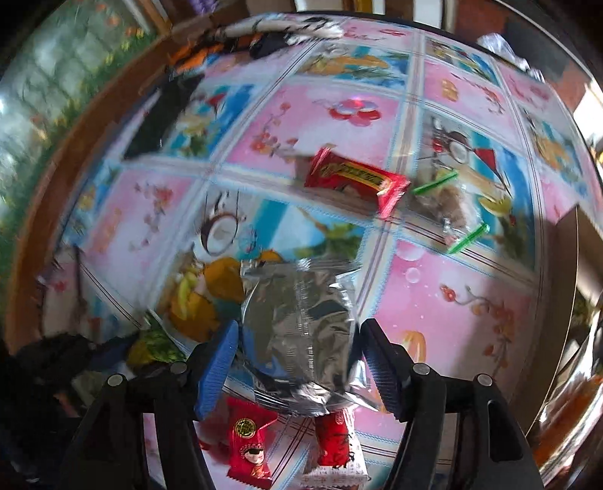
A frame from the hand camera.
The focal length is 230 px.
The distance from the camera to the silver foil packet at (298, 332) comes out to 4 inches.
The estimated distance from pixel (393, 91) to the silver foil packet at (298, 332) is 9 inches.
Pixel (348, 285) lies at a distance from pixel (482, 378) of about 3 inches.
